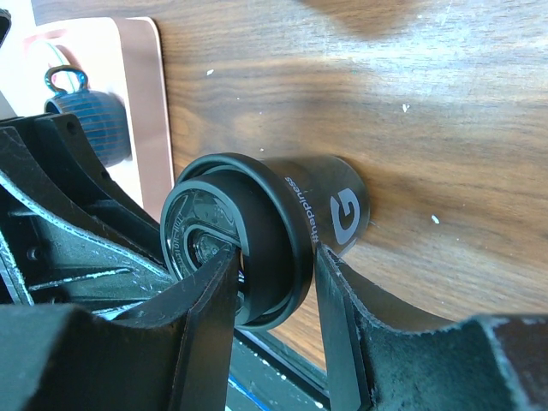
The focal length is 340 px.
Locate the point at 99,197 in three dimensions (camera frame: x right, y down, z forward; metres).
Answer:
(-0.101, -0.008, 0.187)

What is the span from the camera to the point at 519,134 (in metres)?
0.155

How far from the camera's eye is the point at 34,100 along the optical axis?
52.6 cm

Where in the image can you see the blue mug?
(90, 128)

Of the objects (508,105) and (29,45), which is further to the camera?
(29,45)

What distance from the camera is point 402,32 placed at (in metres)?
0.177

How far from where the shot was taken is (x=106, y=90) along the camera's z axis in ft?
1.250

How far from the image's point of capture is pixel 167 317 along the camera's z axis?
2.83 inches

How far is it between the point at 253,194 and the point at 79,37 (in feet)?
1.277

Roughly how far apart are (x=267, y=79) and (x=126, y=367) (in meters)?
0.232

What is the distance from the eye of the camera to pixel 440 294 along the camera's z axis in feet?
0.655

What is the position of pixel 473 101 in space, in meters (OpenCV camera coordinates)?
(0.094, -0.054, 0.164)

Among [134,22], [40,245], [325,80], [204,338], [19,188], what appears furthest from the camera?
[134,22]

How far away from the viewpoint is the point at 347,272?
0.354 feet

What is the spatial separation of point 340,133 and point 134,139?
213 millimetres

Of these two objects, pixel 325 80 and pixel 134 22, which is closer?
pixel 325 80

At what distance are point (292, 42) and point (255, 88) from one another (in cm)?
4.6

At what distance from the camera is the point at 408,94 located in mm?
183
